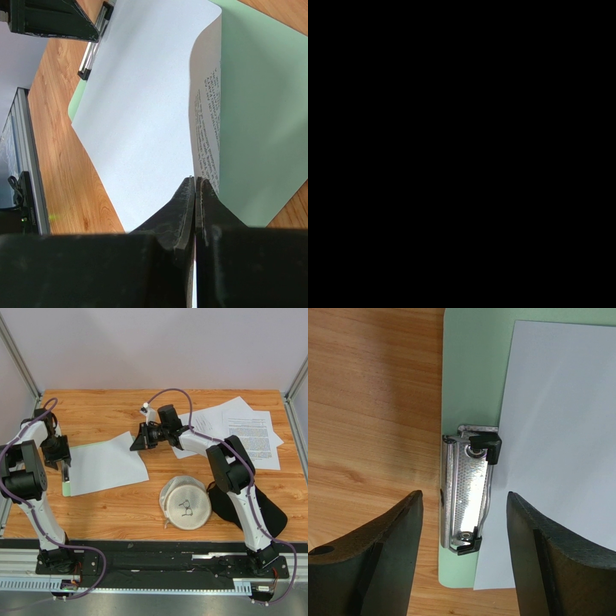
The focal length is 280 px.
* **the green board @ (285, 109) camera distance:** 0.152 m
* **camera-to-point (41, 108) distance:** 0.524 m
* **point (168, 55) depth (from camera):** 0.242 m
* **nearest to cam (point (282, 258)|point (23, 72)):** point (282, 258)
* **farther one between point (47, 194) and point (143, 140):** point (47, 194)
* **distance from camera to point (10, 32):** 0.547 m
* **Distance (the green board @ (285, 109), point (168, 55)):** 0.126 m
